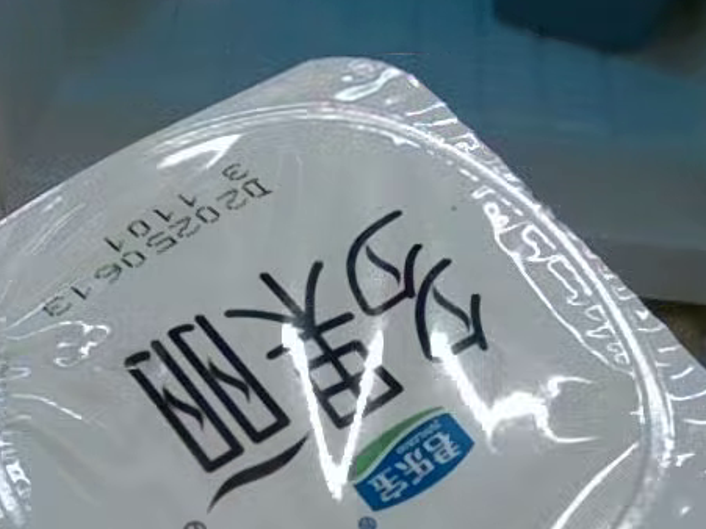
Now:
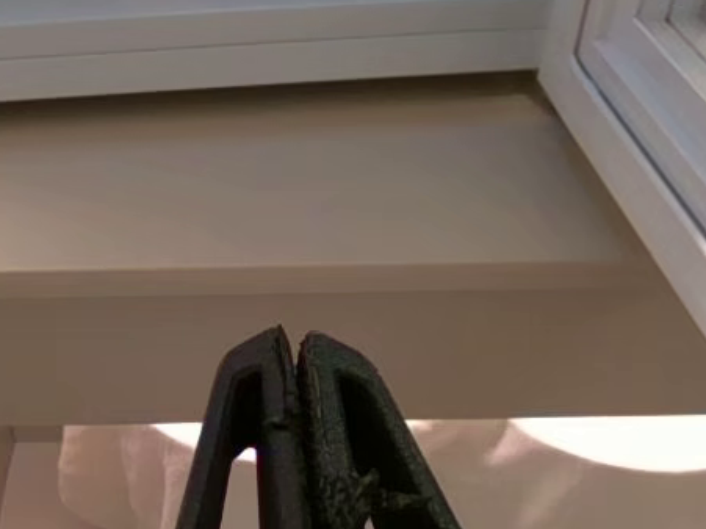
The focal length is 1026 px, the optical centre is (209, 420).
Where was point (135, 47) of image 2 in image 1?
hidden
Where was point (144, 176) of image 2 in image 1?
hidden
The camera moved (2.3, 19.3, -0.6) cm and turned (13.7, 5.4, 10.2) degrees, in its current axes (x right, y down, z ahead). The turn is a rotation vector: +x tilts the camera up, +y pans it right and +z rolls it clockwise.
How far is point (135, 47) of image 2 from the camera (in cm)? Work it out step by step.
In image 1: hidden, so can't triangulate
Depth: about 46.8 cm
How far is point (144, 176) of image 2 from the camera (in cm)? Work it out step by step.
In image 1: hidden, so can't triangulate
Depth: about 45.9 cm
